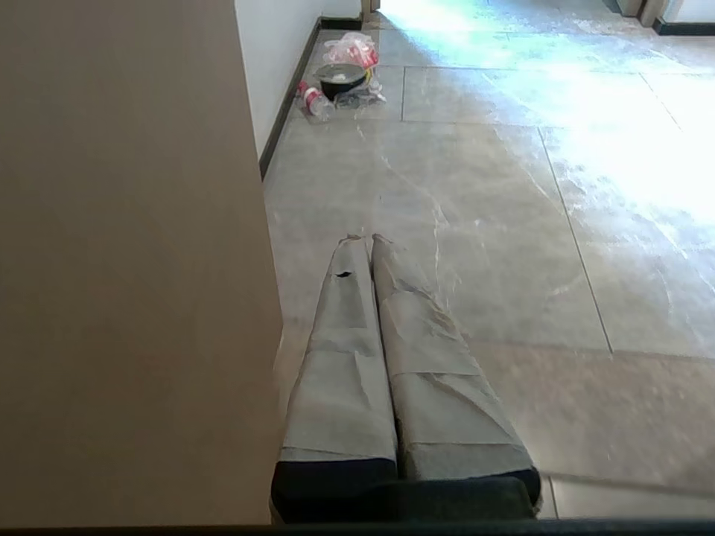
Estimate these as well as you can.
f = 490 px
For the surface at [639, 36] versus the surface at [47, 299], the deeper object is the surface at [639, 36].
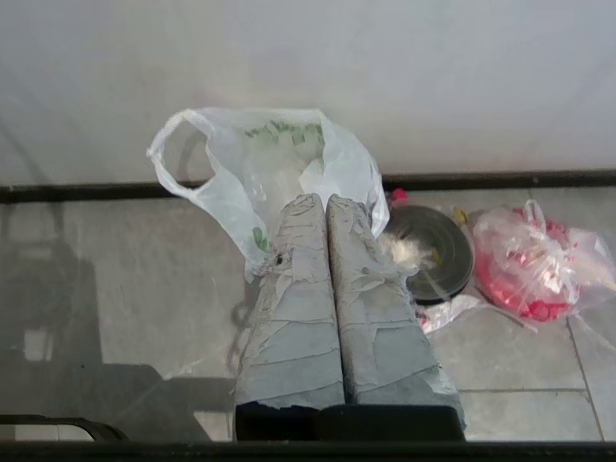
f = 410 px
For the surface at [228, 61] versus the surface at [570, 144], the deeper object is the surface at [570, 144].
